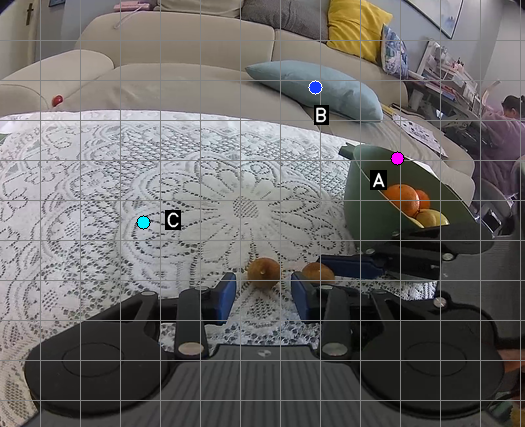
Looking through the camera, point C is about 207 millimetres away.
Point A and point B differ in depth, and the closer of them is point A.
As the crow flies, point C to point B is 651 millimetres.
